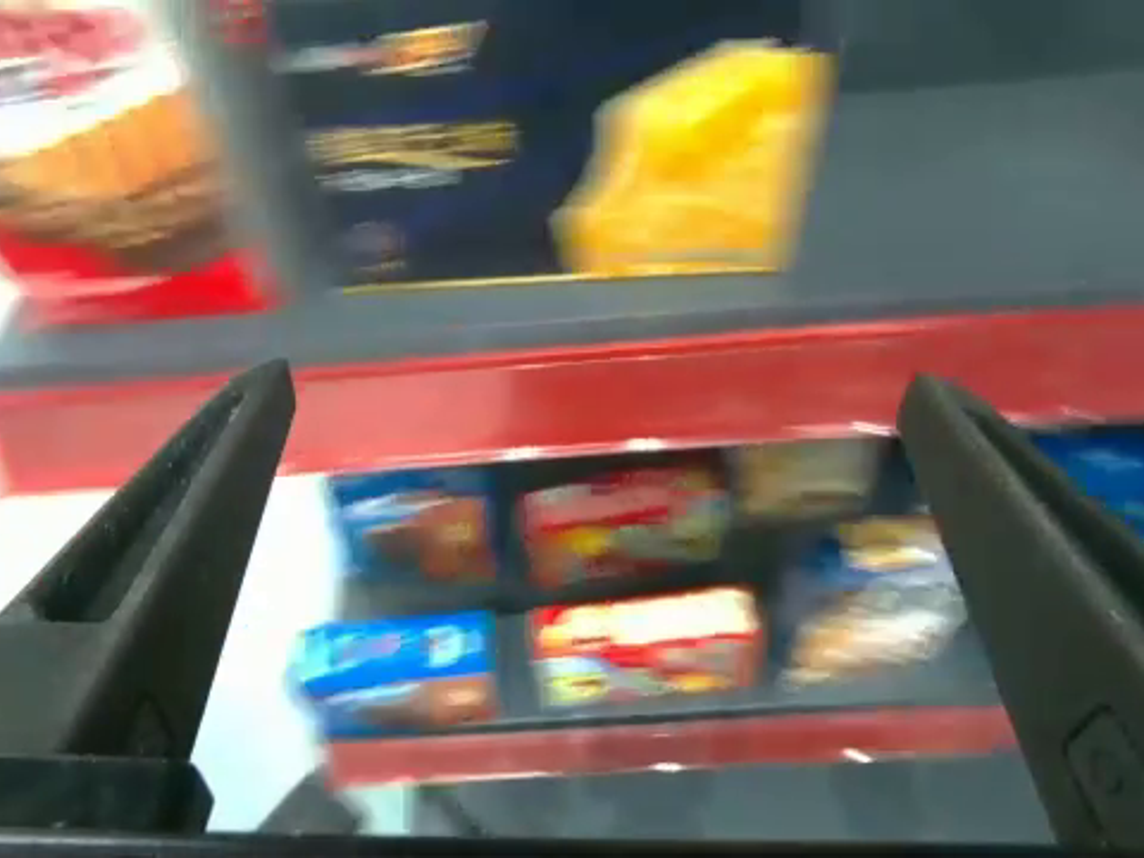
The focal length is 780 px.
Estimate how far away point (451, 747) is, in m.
0.565
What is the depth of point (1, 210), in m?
0.257
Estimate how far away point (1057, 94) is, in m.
0.339
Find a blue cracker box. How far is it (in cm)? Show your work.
Pixel: (394, 675)
Edges: (297, 682), (491, 668)
Size in pixels = sqrt((491 - 297)^2 + (682 - 668)^2) = 195 px
Actual size ≈ 13.1 cm
Distance = focal length * actual size / size in pixels = 780 * 13.1 / 195 = 52.4 cm
